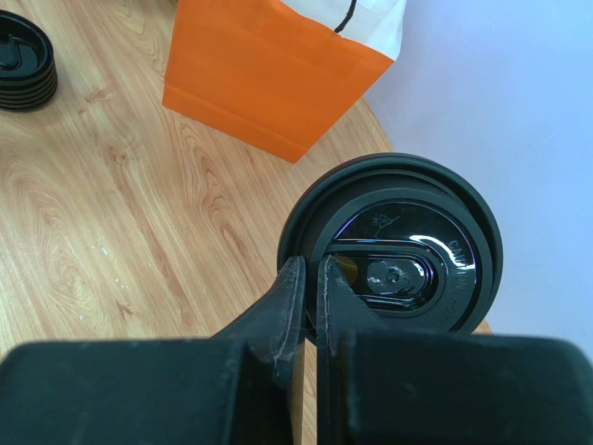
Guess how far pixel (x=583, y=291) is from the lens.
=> 20.6 inches
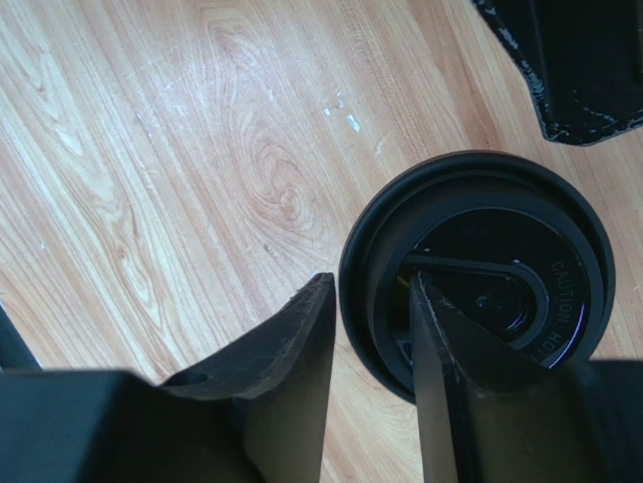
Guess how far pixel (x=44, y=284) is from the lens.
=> 10.8 inches
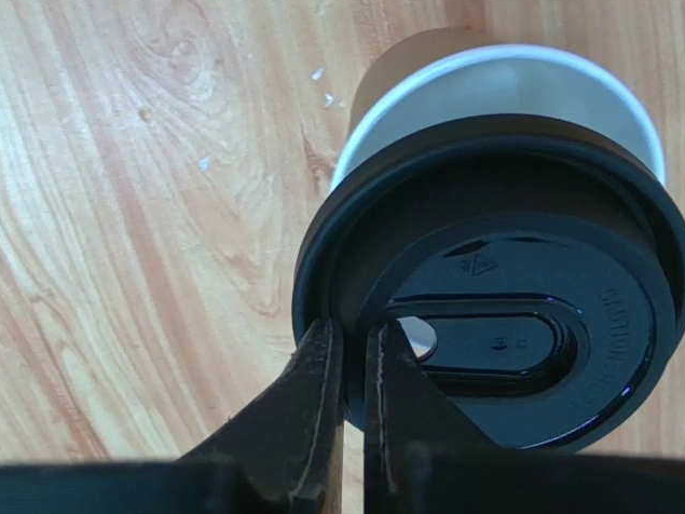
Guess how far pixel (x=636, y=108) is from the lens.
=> 6.5 inches
